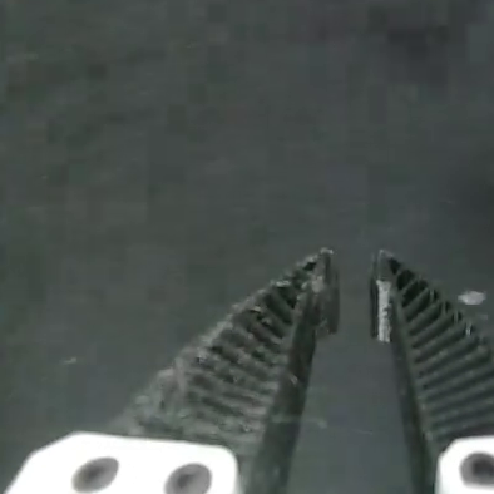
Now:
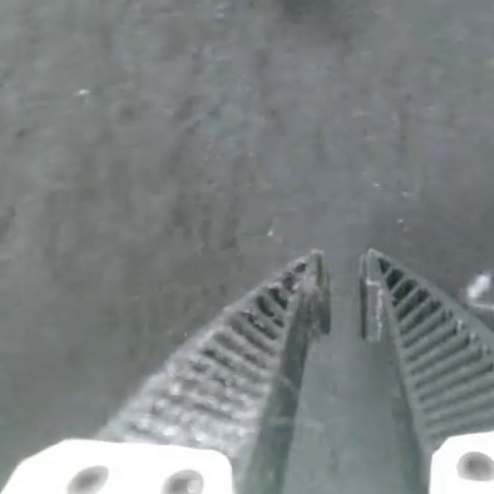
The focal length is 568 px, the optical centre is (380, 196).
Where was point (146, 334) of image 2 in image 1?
[197, 242]
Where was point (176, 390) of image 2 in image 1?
moved
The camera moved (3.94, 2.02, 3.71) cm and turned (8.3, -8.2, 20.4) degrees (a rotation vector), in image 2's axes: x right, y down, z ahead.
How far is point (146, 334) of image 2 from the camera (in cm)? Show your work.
In image 1: (197, 242)
Lens distortion: small
With the camera's turn undone = (197, 242) rotated by (-8.3, 8.2, -20.4) degrees = (319, 369)
Disparity in x = 319 − 146 = 173 px
Pixels from centre = 319 − 380 = -61 px
Depth = (focal length × move right − pixels from centre × move ahead) ÷ disparity = (568 × 3.94 − (-61) × 3.71) ÷ 173 = (2237.92 − (-226.31)) ÷ 173 = 2464.23 ÷ 173 = 14.2 cm
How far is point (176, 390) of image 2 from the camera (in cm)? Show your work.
In image 1: it moved, so can't triangulate
Estimated depth ≈ 8.7 cm
